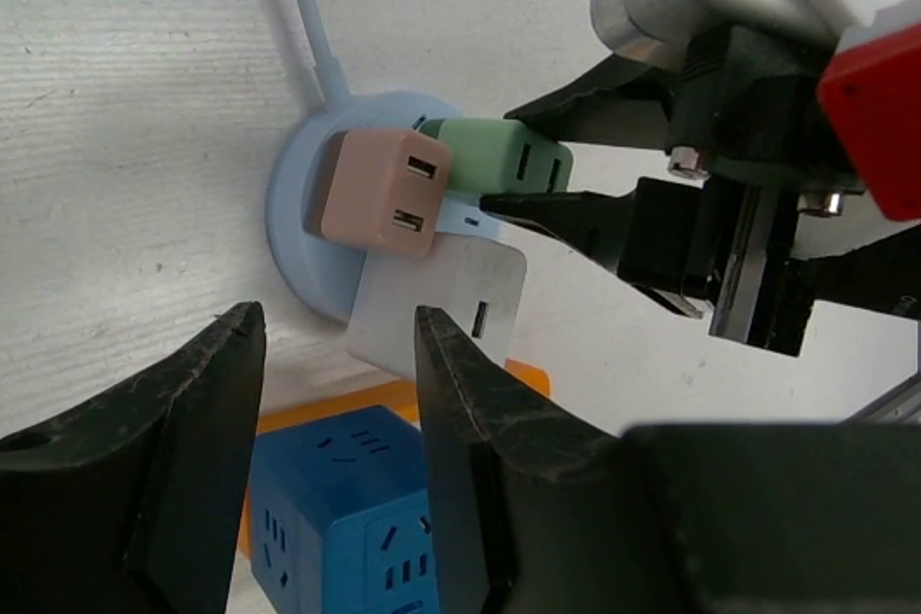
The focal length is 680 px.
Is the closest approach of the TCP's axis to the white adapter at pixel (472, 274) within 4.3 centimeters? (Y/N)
N
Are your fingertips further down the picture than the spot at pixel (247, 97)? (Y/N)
Y
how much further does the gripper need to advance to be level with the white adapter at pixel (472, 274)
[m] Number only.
0.055
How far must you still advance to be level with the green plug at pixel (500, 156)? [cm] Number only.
8.5
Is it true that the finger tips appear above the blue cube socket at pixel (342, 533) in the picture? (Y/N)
Y
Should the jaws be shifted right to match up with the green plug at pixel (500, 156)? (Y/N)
Y
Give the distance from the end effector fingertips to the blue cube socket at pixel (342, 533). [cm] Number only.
8.2
